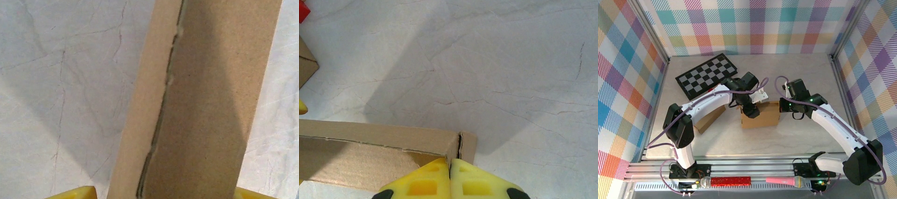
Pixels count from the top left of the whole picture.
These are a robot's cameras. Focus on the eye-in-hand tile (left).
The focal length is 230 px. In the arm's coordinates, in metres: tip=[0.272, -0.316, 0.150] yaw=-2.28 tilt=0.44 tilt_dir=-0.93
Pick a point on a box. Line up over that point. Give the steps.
Box: pixel (199, 112)
Where the gripper would land: (157, 198)
Offset right in the picture ≈ 0.011 m
Offset up in the picture ≈ 0.036 m
Picture right, in the arm's axes = (cos(yaw), sin(yaw)) = (cos(-2.28), sin(-2.28)) = (-0.651, -0.759)
Picture up, in the arm's axes = (-sin(yaw), cos(yaw)) = (0.759, -0.651)
Move = offset right · picture right + offset up · picture up = 0.011 · (-0.651, -0.759) + 0.036 · (0.759, -0.651) = (0.020, -0.032) m
Goal = tip + move = (0.272, -0.316) + (0.020, -0.032) = (0.292, -0.348) m
Length of the move = √(0.020² + (-0.032)²) = 0.038 m
Already lined up (within 0.02 m)? 0.038 ≥ 0.02, so no
